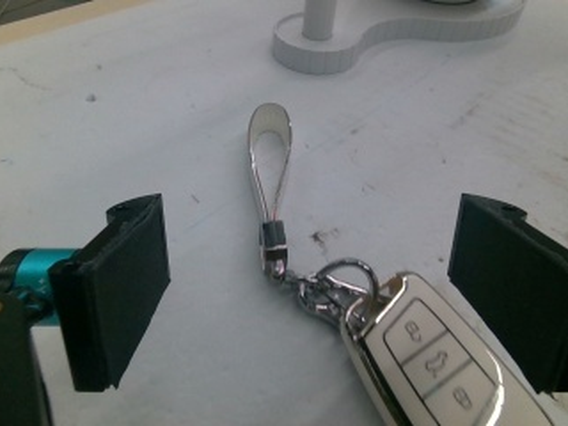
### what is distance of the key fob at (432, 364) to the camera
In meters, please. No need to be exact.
0.11 meters

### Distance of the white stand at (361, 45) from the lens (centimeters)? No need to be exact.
26 centimeters

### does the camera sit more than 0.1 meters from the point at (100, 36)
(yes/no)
yes

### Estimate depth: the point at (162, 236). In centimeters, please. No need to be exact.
10 centimeters

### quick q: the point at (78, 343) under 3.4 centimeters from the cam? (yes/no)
no

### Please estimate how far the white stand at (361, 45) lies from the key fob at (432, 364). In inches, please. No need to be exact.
8 inches

